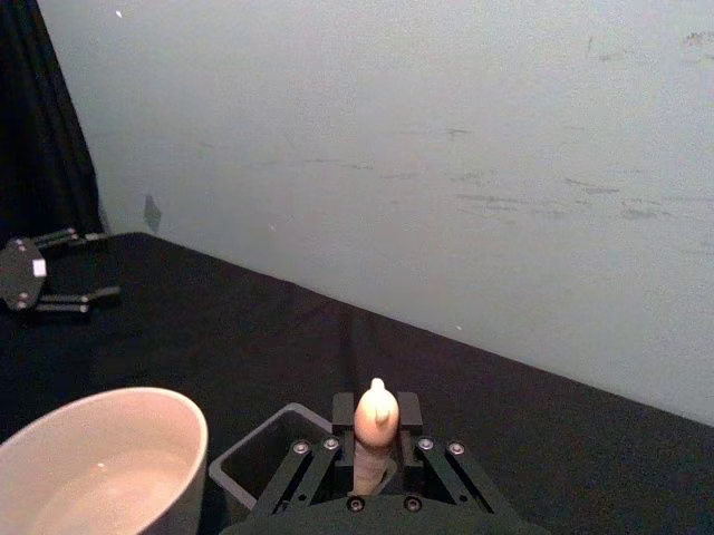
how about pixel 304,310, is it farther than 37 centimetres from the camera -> Yep.
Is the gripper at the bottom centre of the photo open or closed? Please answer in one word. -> Closed
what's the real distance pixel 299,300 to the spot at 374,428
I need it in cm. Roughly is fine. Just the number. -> 43
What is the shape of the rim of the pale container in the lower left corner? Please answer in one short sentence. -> The rim of the pale container is round.
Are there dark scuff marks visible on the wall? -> Yes, there are.
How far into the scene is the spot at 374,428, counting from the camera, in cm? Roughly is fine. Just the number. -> 14
